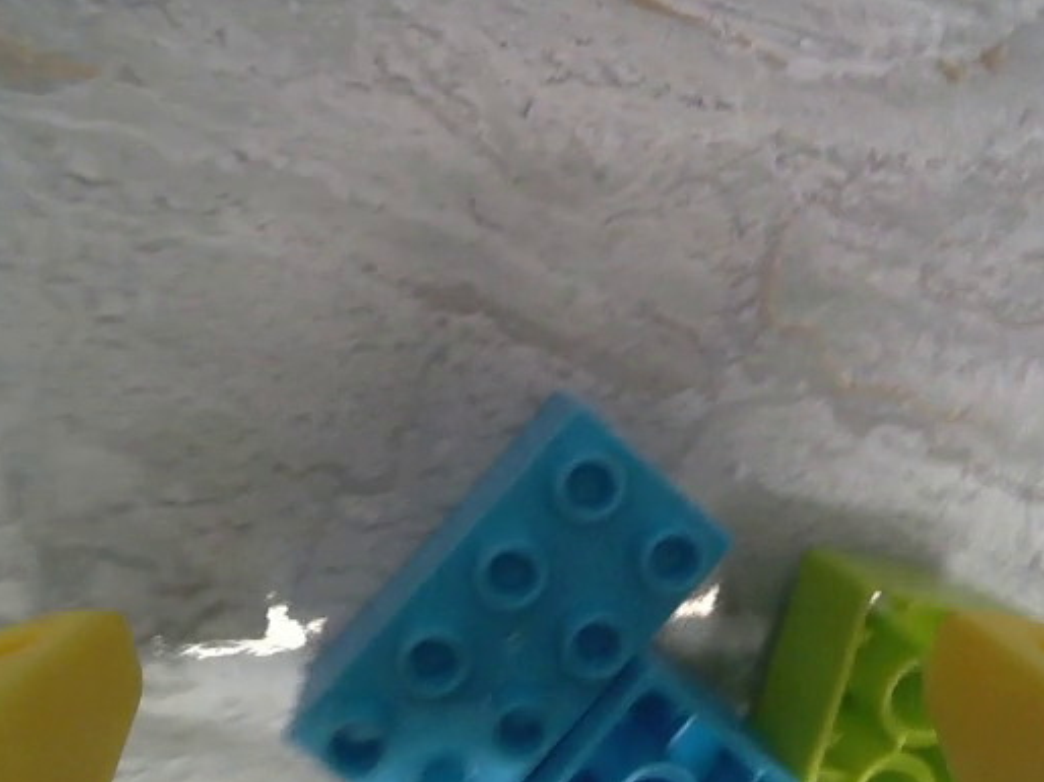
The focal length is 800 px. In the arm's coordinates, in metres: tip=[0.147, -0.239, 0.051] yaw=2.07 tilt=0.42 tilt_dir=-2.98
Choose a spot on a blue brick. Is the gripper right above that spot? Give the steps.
Blue brick: at (573, 549)
Spot straight below the gripper: (510, 602)
Gap right in the picture ≈ 0.009 m
Gap up in the picture ≈ 0.006 m
Picture right, in the arm's axes = (cos(yaw), sin(yaw)) = (cos(2.07), sin(2.07)) = (-0.479, 0.878)
Picture up, in the arm's axes = (-sin(yaw), cos(yaw)) = (-0.878, -0.479)
Move = gap right × picture right + gap up × picture up = 0.009 × (-0.479, 0.878) + 0.006 × (-0.878, -0.479) = (-0.010, 0.005) m
Goal = tip + move = (0.147, -0.239) + (-0.010, 0.005) = (0.137, -0.234) m
Length of the move = √((-0.010)² + 0.005²) = 0.011 m
Lined up (within 0.02 m)? 0.011 < 0.02, so yes
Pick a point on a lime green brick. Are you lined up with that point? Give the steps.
Lime green brick: at (843, 720)
Spot straight below the gripper: (510, 602)
Gap right in the picture ≈ 0.053 m
Gap up in the picture ≈ -0.024 m
Picture right, in the arm's axes = (cos(yaw), sin(yaw)) = (cos(2.07), sin(2.07)) = (-0.479, 0.878)
Picture up, in the arm's axes = (-sin(yaw), cos(yaw)) = (-0.878, -0.479)
Move = gap right × picture right + gap up × picture up = 0.053 × (-0.479, 0.878) + (-0.024) × (-0.878, -0.479) = (-0.004, 0.058) m
Goal = tip + move = (0.147, -0.239) + (-0.004, 0.058) = (0.143, -0.181) m
Length of the move = √((-0.004)² + 0.058²) = 0.058 m
Lined up (within 0.02 m)? 0.058 ≥ 0.02, so no
